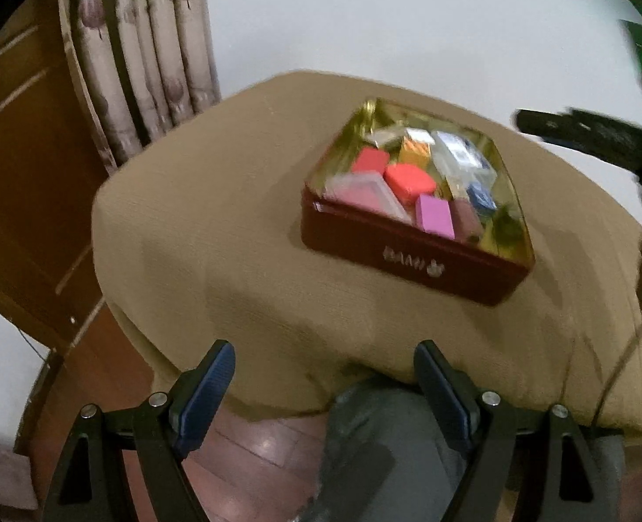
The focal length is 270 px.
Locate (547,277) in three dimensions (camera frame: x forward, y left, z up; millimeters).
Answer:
(206, -233, -15)

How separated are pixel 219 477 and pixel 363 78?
1.064 metres

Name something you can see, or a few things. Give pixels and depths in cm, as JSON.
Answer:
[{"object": "bench", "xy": [222, 219], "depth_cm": 23.4}]

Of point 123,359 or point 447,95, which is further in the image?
point 123,359

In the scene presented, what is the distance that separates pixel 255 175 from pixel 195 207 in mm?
72

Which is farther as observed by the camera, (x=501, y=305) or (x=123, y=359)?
(x=123, y=359)

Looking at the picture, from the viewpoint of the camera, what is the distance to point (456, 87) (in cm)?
46.0

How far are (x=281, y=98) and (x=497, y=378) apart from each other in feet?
1.657

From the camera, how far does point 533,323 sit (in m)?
0.177

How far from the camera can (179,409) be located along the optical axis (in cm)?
6.3

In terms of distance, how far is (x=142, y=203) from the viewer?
0.252 metres

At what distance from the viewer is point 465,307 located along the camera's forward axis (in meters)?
0.186

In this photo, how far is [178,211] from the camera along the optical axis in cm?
24.3

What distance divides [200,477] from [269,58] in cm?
115.1

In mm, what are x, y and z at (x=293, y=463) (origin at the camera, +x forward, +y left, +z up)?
(535, 71, -500)

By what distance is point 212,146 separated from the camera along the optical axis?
318 millimetres

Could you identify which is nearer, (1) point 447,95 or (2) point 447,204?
(2) point 447,204

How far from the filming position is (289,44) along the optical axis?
544 mm
